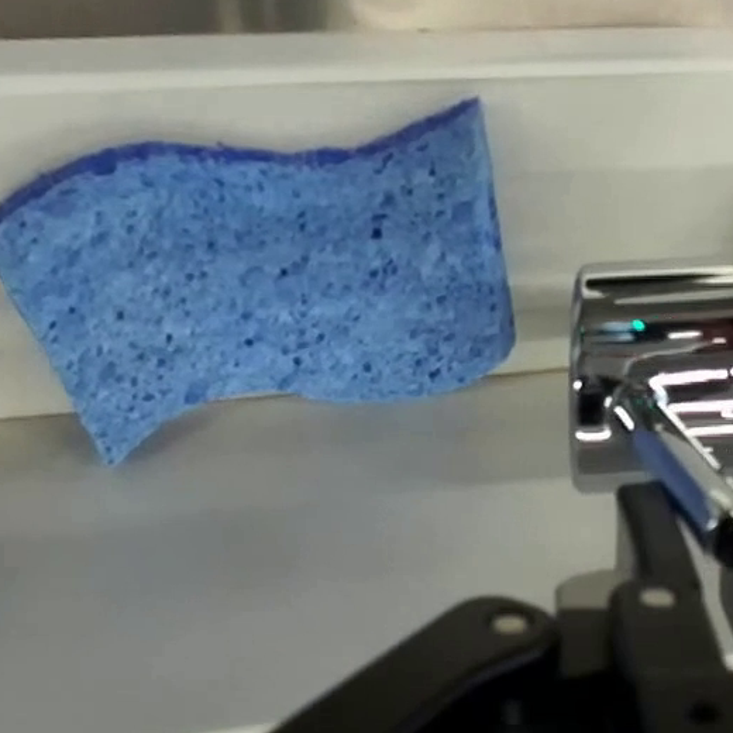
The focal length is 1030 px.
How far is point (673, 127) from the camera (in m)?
0.250
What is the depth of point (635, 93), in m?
0.241
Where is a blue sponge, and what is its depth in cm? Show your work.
Position in the image: (222, 271)
Edges: (29, 323), (496, 222)
Apparent size = sqrt((496 - 29)**2 + (323 - 222)**2) = 478 px
Physical size ~ 10.3 cm
Depth = focal length * physical size / apparent size = 1030 * 10.3 / 478 = 22.2 cm
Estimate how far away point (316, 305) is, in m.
0.242
